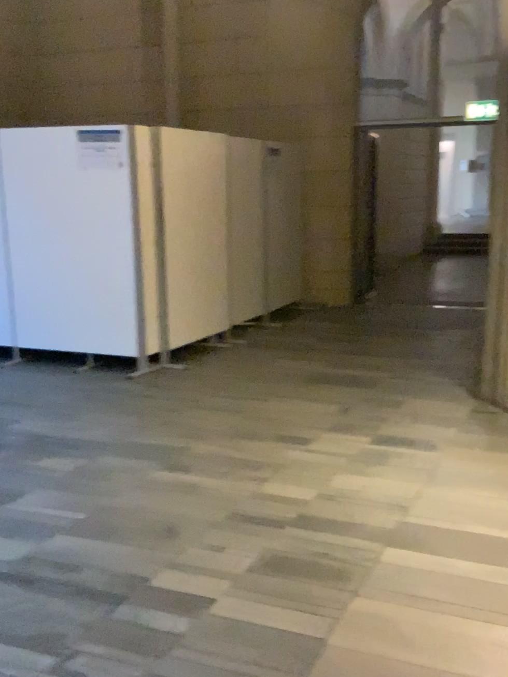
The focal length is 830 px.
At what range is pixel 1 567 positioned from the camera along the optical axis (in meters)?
3.24

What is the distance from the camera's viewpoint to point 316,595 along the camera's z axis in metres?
3.01

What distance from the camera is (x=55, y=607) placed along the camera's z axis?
9.60ft

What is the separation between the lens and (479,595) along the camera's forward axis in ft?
9.82

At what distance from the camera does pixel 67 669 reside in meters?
2.54

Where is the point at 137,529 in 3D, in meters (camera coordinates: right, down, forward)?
(-0.51, 0.83, 3.60)

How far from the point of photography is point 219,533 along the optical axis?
11.7 ft

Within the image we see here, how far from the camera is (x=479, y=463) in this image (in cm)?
441

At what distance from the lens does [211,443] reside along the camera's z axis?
4747 millimetres

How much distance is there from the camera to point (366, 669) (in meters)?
2.54

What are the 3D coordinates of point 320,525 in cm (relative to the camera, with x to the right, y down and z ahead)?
(29, 82, 363)
